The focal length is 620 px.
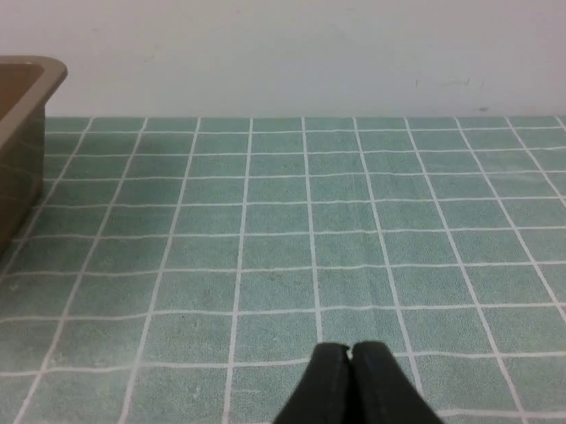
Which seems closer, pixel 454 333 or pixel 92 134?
pixel 454 333

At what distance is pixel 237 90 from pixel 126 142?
0.368ft

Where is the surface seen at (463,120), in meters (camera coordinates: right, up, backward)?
(0.161, 0.082, -0.543)

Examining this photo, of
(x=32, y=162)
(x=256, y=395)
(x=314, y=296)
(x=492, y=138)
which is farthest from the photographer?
(x=492, y=138)

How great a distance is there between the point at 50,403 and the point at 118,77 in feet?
1.12

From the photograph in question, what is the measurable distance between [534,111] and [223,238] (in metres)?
0.35

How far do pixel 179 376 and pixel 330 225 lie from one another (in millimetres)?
153

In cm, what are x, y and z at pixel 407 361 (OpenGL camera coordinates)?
(6.5, -7.8, -31.6)

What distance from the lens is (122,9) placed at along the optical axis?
0.54 metres

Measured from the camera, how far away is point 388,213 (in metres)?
0.43

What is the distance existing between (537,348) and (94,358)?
0.23 meters

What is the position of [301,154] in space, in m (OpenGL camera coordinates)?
(0.015, 0.047, -0.504)

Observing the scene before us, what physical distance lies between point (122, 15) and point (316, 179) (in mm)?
225

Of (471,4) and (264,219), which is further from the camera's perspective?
(471,4)

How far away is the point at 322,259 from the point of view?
39.1 cm

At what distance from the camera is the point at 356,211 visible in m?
0.43

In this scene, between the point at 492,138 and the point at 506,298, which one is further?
the point at 492,138

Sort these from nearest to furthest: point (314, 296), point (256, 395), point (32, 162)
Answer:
point (256, 395), point (314, 296), point (32, 162)

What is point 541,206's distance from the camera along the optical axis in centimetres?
42.7

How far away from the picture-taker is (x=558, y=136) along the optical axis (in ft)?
1.67

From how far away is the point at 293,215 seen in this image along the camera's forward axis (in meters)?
0.43

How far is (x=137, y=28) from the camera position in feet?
1.79

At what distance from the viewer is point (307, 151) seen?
1.665ft
